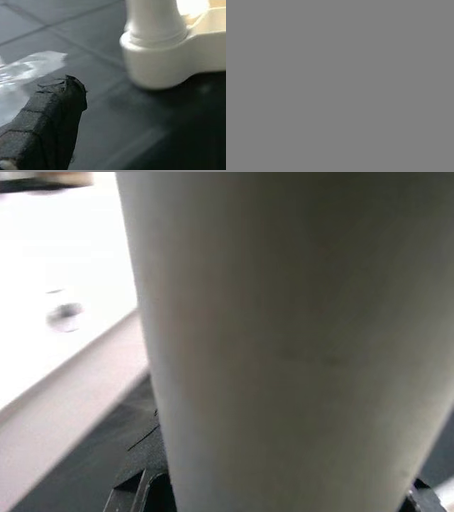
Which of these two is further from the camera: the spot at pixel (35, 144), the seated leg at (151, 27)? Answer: seated leg at (151, 27)
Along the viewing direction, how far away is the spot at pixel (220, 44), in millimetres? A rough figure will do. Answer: 200
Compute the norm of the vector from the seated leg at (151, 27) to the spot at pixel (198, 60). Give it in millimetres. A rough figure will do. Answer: 51
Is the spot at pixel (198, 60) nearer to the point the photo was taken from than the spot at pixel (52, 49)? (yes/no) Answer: yes
